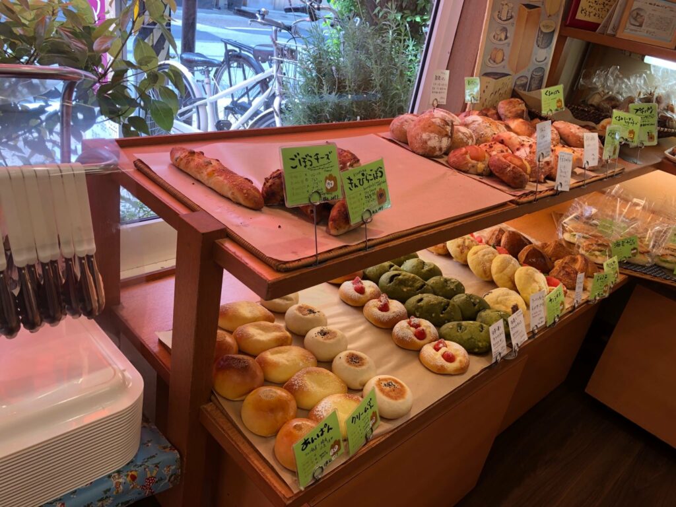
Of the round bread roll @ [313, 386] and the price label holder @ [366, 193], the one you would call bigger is the price label holder.
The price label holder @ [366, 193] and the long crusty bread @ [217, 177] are 0.26 metres apart.
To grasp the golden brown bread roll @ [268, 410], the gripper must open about 0.09 metres.
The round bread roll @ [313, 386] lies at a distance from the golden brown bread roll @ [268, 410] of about 0.12 metres.
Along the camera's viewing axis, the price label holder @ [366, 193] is 1.37 metres out.
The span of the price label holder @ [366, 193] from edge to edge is 0.07 metres.
